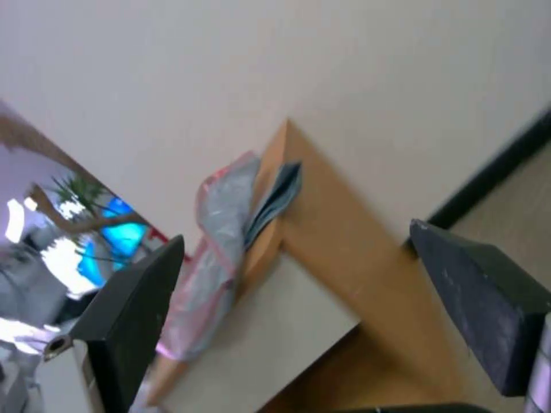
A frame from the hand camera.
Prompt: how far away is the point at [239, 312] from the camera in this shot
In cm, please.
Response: Maybe 39.6 cm.

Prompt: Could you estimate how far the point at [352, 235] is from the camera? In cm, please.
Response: It's 48.7 cm away.

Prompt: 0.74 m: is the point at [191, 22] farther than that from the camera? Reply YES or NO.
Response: NO

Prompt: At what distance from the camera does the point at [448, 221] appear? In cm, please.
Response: It's roughly 66.0 cm from the lens.

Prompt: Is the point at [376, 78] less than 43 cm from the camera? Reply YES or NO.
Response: NO

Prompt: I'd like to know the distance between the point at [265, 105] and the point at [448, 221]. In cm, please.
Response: About 47.9 cm.

